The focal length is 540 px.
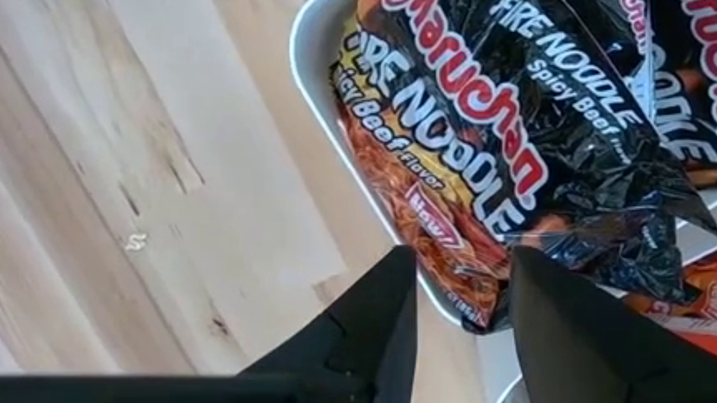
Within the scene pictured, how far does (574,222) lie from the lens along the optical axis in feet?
0.455

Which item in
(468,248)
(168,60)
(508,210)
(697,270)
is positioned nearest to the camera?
(508,210)

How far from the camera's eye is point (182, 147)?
0.904ft

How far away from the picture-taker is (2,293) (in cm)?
29.6

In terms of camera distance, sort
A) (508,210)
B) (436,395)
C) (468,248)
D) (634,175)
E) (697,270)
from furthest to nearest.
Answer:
(436,395) → (697,270) → (468,248) → (508,210) → (634,175)

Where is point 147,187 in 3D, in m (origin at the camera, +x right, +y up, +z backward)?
(-0.103, 0.007, -0.281)

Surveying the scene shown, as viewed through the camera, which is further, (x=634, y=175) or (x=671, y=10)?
(x=671, y=10)

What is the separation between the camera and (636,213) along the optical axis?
131 mm

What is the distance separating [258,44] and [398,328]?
0.217 metres

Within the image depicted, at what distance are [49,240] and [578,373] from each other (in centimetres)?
28.5

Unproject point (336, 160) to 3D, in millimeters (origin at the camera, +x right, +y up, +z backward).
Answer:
(-10, 21, -274)

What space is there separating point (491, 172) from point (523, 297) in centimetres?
6.6

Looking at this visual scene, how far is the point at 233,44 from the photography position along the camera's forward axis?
0.863 feet

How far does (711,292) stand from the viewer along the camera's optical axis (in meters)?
0.210

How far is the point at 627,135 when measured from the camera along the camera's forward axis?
12.8 cm

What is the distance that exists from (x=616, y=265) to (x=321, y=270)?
155mm

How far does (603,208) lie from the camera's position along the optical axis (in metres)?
0.130

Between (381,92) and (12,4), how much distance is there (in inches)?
7.51

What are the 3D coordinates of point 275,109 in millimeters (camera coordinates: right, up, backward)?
(-40, 45, -269)

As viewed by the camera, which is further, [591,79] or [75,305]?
[75,305]

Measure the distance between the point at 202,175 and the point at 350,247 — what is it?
0.082 meters

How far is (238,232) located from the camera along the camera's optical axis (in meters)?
0.284
